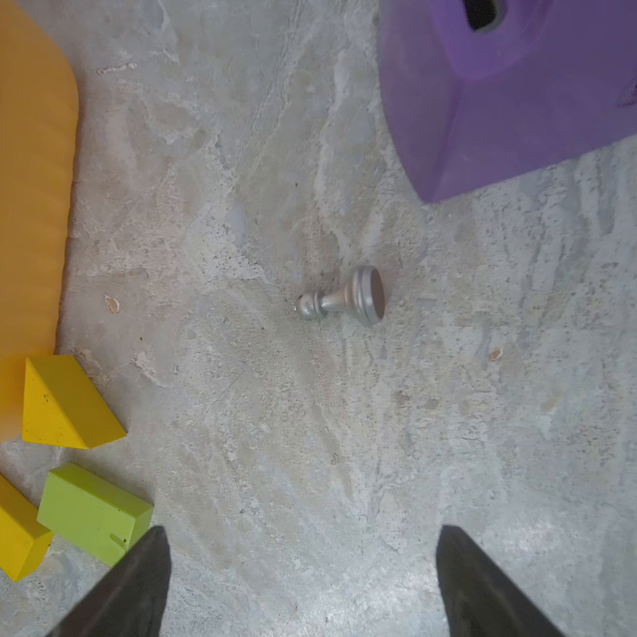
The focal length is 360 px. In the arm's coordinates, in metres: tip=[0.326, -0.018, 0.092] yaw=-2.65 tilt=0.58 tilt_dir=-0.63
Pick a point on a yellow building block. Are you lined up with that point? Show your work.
Yellow building block: at (68, 416)
Spot straight below the gripper: (351, 458)
Gap right in the picture ≈ -0.139 m
Gap up in the picture ≈ 0.016 m
Picture right, in the arm's axes = (cos(yaw), sin(yaw)) = (cos(-2.65), sin(-2.65)) = (-0.882, -0.472)
Picture up, in the arm's axes = (-sin(yaw), cos(yaw)) = (0.472, -0.882)
Move = gap right × picture right + gap up × picture up = -0.139 × (-0.882, -0.472) + 0.016 × (0.472, -0.882) = (0.130, 0.051) m
Target = tip + move = (0.326, -0.018) + (0.130, 0.051) = (0.456, 0.033) m
Length of the move = √(0.130² + 0.051²) = 0.140 m
Lined up (within 0.02 m)? 0.140 ≥ 0.02, so no
